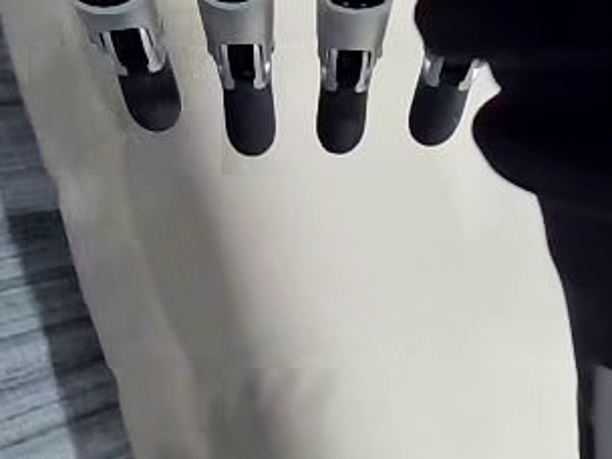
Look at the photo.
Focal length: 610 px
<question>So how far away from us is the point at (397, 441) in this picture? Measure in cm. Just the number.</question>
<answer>34.6</answer>
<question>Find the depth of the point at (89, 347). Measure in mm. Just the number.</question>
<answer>619</answer>
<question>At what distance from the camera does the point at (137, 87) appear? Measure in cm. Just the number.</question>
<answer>15.6</answer>
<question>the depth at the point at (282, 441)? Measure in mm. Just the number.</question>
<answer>349</answer>
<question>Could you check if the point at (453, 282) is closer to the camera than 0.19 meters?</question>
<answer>Nope.</answer>
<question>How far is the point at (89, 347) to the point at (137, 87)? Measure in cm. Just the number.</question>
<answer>51.5</answer>
